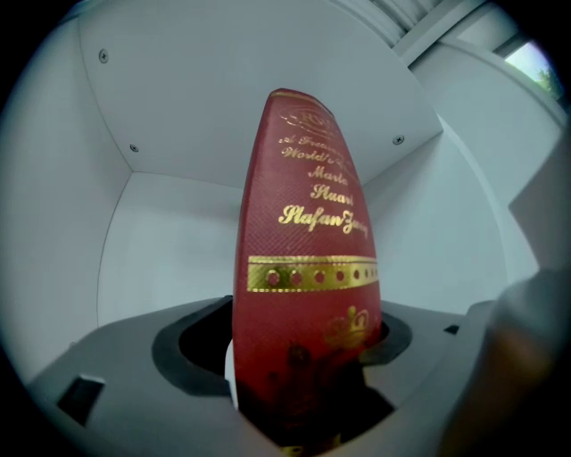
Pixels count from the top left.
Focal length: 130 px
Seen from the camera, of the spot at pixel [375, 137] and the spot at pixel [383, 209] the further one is the spot at pixel [383, 209].
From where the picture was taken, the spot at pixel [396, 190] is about 5.8 inches away.
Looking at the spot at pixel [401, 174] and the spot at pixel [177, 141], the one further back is the spot at pixel [401, 174].
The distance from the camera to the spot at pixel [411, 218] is 5.0 inches.
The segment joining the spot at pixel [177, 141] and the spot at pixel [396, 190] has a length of 10.9 inches.
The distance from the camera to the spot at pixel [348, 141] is 4.9 inches.
